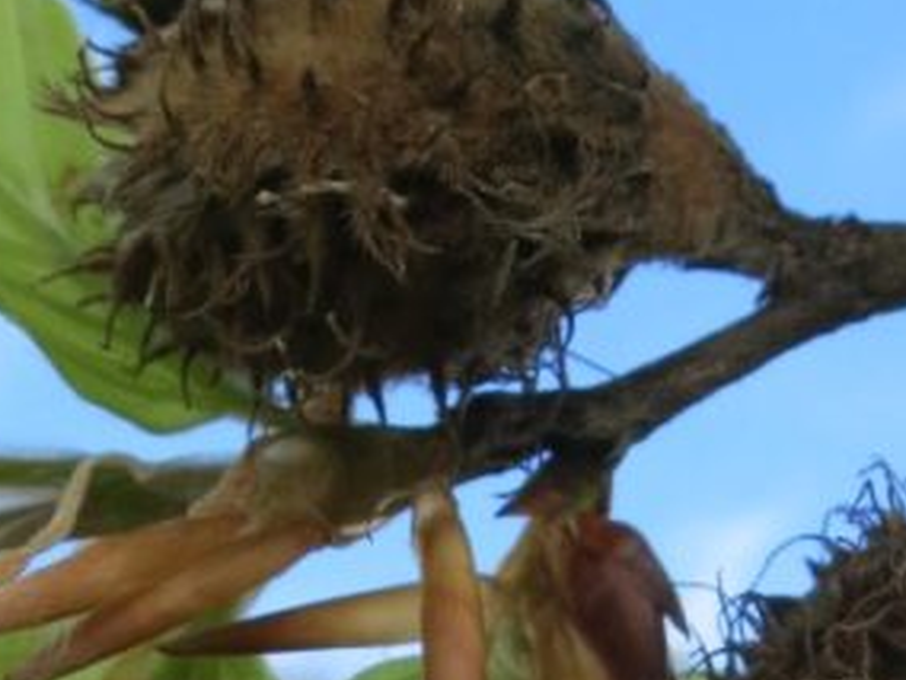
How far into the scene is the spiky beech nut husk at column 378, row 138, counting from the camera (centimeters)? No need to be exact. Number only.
15
